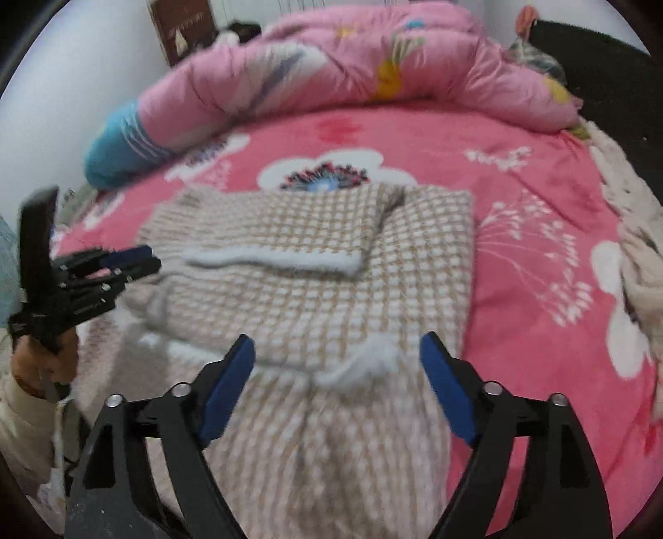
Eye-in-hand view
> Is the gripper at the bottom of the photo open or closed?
Open, jaws apart
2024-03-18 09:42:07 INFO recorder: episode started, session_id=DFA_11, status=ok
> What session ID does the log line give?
The session ID in the log line is DFA_11.
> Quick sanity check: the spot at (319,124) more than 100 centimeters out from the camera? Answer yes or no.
No
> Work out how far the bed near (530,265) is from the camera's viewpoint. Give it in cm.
21.2 centimeters
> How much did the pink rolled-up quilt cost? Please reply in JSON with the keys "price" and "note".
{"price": null, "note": "The photo doesn't show what the quilt cost, so I can't tell."}
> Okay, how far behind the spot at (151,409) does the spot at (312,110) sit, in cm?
49.2 centimeters
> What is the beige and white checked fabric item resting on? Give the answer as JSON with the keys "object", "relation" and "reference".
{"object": "beige and white checked fabric item", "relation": "on", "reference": "pink floral bed sheet"}
